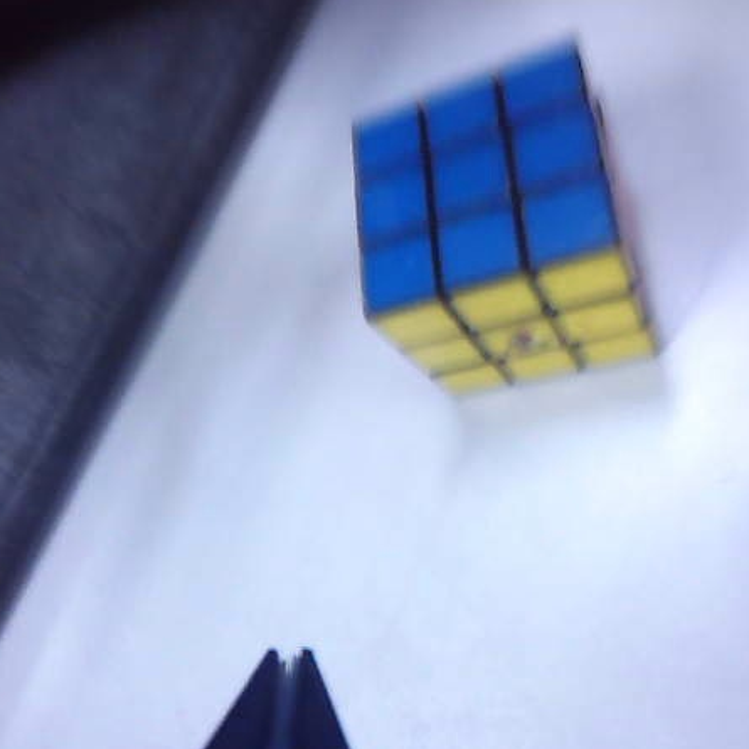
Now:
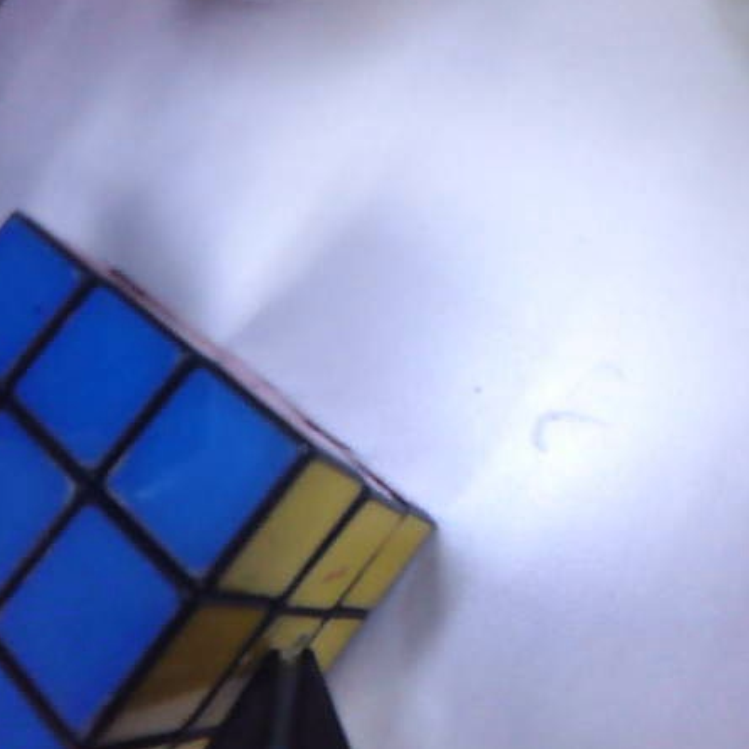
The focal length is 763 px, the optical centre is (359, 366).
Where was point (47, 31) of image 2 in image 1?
out of view
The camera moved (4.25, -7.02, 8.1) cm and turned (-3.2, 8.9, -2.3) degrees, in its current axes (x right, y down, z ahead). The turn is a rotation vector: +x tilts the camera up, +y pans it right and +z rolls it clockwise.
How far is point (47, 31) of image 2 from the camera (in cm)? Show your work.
Same point in image 1: out of view, so can't triangulate
Depth by eye ~ 20.2 cm
